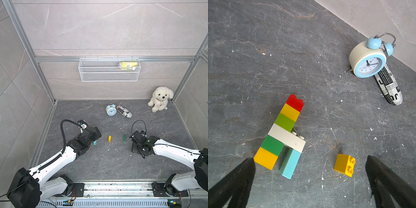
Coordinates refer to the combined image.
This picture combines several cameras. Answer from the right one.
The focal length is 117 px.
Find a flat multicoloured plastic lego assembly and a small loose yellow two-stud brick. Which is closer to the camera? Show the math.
Flat multicoloured plastic lego assembly: at (285, 133), depth ≈ 19.7 cm
Small loose yellow two-stud brick: at (344, 164), depth ≈ 22.3 cm
Compare the depths: 19.7 < 22.3
Answer: flat multicoloured plastic lego assembly
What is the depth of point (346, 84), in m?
0.333
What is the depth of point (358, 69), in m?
0.317
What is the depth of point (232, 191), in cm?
7.1
